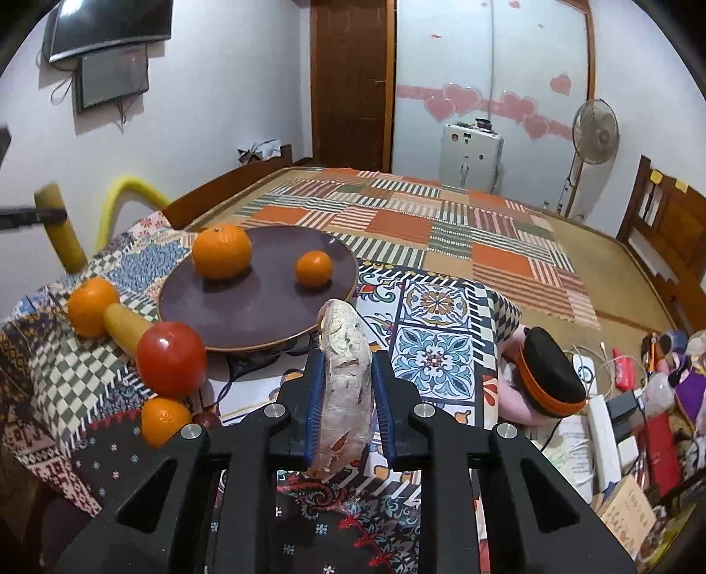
If the robot exchanged the positions of the small orange at 314,268 and the red tomato at 170,355, would the red tomato at 170,355 appear on the left or right of the small orange at 314,268?
right
I want a half-size crop that includes the red tomato at 170,355. Which half do I discard, right or left?
right
If y coordinates were measured upward from the bottom edge of the photo, which of the small orange at 314,268 or the red tomato at 170,355 would have the larger y?
the small orange
Scanning the photo bottom row first and moving up, which gets encountered earlier, the red tomato at 170,355 or the small orange at 314,268?
the red tomato
